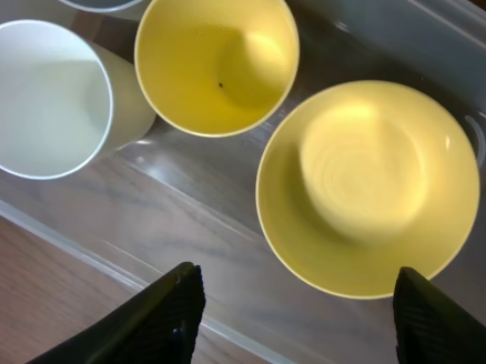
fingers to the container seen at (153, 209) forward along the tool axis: 159 millimetres
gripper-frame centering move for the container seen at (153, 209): 107 millimetres left / 73 millimetres down
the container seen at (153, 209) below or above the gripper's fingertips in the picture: above
